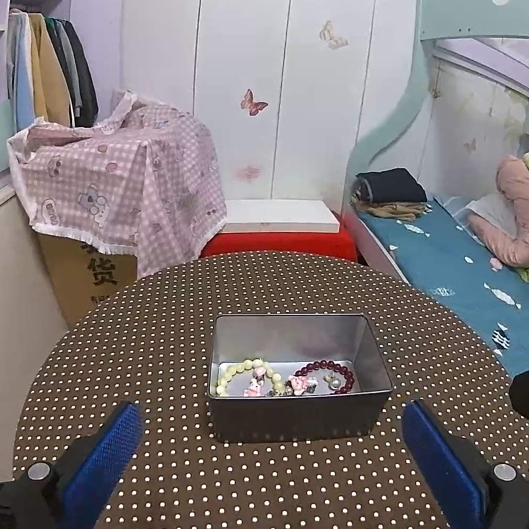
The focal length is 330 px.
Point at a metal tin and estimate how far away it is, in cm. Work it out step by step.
Position in the image: (288, 340)
Endpoints: (300, 314), (300, 440)
Span in pixels = 440 - 314 = 126 px
Actual span ≈ 11.5 cm
Depth = focal length × actual span / span in pixels = 330 × 11.5 / 126 = 30.1 cm
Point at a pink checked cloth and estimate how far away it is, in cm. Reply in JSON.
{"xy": [133, 183], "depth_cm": 75.3}
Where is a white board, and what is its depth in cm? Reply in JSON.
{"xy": [230, 67], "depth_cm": 116.6}
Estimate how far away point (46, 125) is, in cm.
69.7
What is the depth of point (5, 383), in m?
0.672
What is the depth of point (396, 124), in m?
1.370
